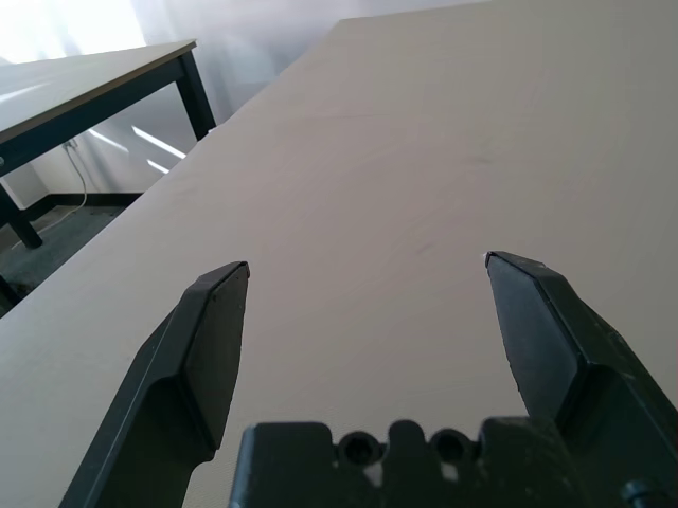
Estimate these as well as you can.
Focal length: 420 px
Distance of point (52, 183) from the lens? Tell me briefly.
Close to 2338 millimeters.
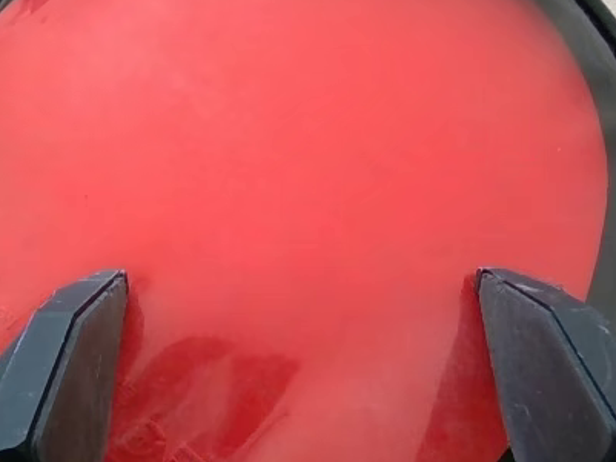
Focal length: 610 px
Distance of point (492, 118) from the lens? Tell me briefly.
Close to 153 millimeters.
